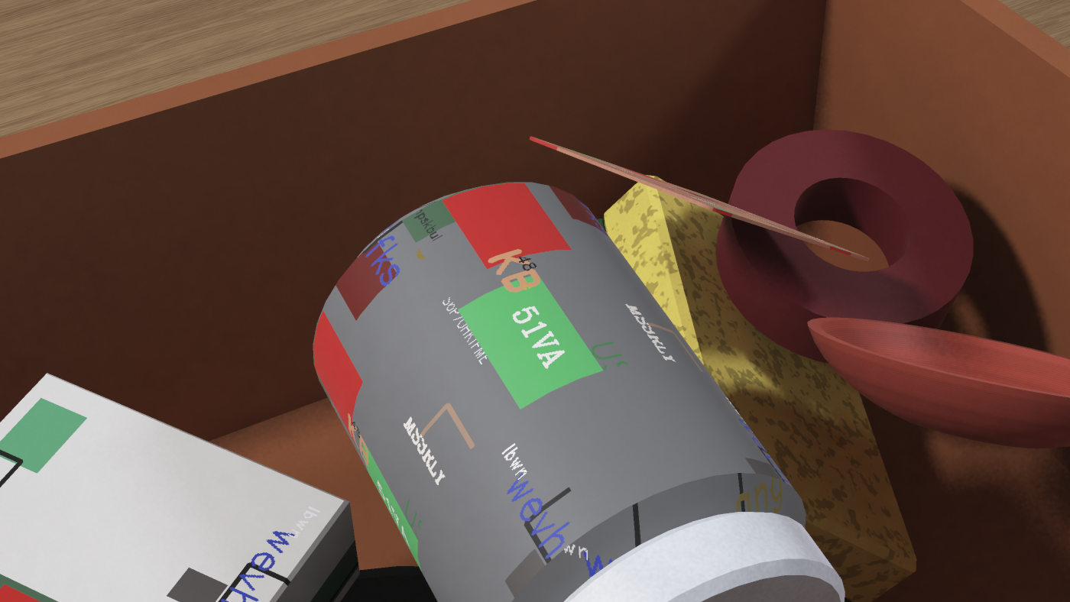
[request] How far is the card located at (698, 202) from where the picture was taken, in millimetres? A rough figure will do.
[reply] 376 millimetres.
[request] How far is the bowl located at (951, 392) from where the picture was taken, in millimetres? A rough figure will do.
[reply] 375 millimetres.
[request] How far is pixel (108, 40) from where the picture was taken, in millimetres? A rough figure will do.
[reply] 2261 millimetres.
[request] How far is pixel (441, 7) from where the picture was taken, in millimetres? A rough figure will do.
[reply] 2307 millimetres.
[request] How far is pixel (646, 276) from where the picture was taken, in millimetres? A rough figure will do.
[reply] 468 millimetres.
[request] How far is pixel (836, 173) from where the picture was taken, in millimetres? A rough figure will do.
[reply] 478 millimetres.
